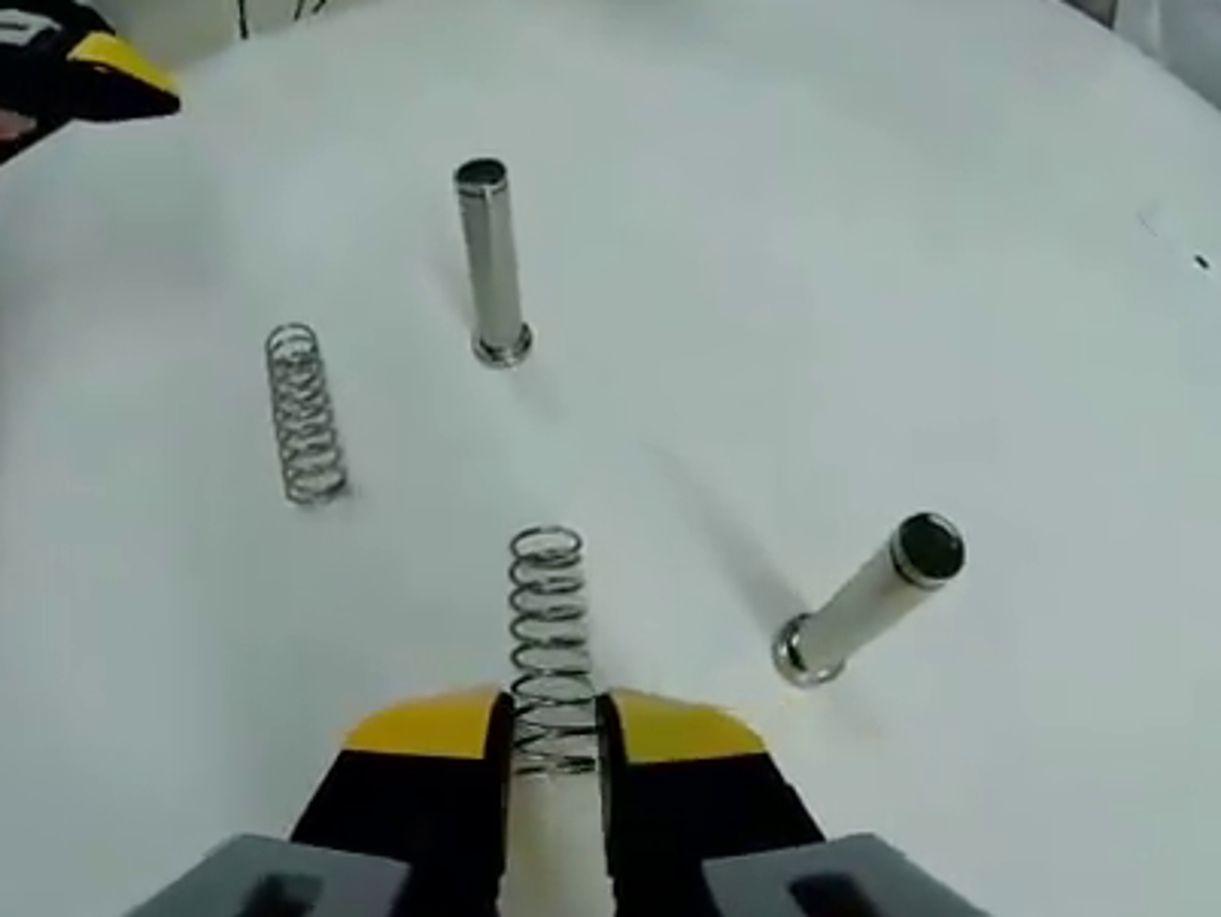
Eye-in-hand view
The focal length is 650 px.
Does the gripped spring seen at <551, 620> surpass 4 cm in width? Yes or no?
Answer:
No.
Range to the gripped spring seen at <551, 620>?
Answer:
About 13.8 cm.
